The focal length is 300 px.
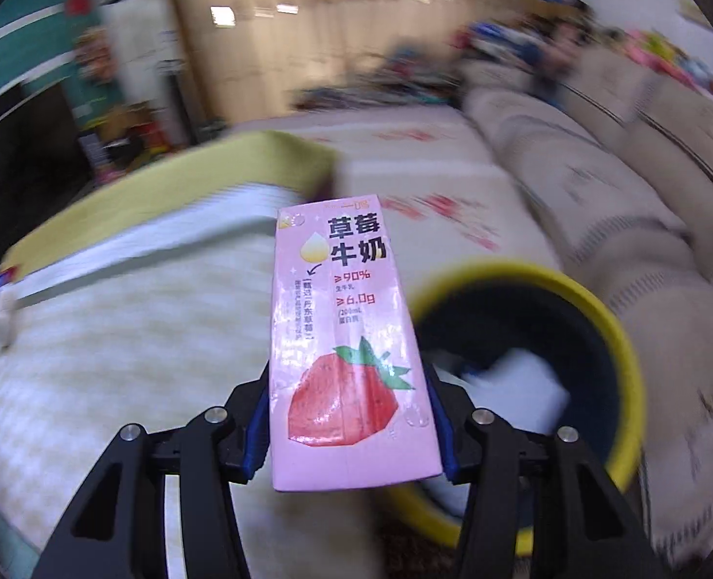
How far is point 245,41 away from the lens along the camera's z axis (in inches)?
69.87

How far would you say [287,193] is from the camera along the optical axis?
0.898ft

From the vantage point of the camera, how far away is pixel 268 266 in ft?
0.669

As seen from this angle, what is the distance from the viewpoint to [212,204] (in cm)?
25.7

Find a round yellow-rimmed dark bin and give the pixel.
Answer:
(615, 325)

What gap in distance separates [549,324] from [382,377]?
0.237 meters

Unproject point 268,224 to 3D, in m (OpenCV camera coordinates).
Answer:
(-0.071, -0.052, 0.231)

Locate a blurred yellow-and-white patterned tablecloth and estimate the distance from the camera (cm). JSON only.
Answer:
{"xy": [109, 356], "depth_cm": 16.5}

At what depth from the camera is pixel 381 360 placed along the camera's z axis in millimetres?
87

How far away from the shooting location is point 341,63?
2.090 m

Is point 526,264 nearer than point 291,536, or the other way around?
point 291,536

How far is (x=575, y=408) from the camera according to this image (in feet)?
0.702

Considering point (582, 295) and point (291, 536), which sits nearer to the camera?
point (291, 536)

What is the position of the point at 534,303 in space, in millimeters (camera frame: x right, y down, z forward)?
(167, 14, 245)

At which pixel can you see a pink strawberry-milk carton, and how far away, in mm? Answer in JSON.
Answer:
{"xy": [345, 351], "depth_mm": 90}

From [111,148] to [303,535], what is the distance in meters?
2.294

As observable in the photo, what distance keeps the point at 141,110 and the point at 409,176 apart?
2.052 m

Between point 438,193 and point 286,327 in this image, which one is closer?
point 286,327

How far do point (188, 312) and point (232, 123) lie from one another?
114.29 inches

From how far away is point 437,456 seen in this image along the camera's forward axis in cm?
7.1
